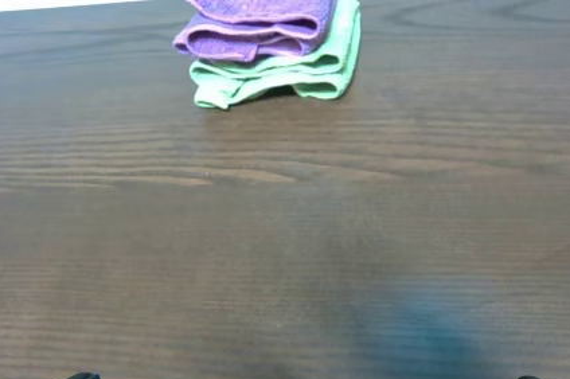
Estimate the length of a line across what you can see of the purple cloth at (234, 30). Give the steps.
Physical size ≈ 11.4 cm
Endpoints: (183, 30), (327, 30)
Size in the image = 327 - 183 = 144 px
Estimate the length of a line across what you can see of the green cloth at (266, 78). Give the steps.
Physical size ≈ 16.3 cm
Endpoints: (200, 107), (360, 39)
Size in the image = sqrt((360 - 200)^2 + (107 - 39)^2) = 174 px
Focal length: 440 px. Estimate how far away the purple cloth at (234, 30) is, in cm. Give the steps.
Distance = focal length * physical size / size in the image = 440 * 11.4 / 144 = 34.8 cm
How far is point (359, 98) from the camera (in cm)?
37.1
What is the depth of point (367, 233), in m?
0.28
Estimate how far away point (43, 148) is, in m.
0.37
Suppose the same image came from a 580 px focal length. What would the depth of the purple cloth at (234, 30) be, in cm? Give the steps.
Distance = focal length * physical size / size in the image = 580 * 11.4 / 144 = 45.9 cm
